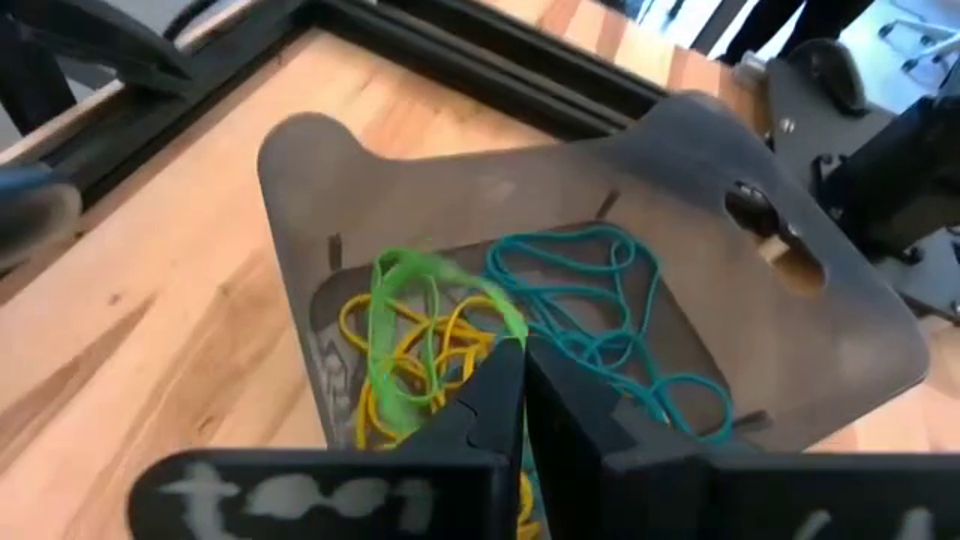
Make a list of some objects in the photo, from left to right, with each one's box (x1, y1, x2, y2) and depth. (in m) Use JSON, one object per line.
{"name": "black metal frame", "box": [14, 0, 666, 206], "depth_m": 0.301}
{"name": "yellow rubber band", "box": [338, 294, 540, 540], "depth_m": 0.199}
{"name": "teal rubber band", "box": [484, 225, 734, 442], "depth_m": 0.218}

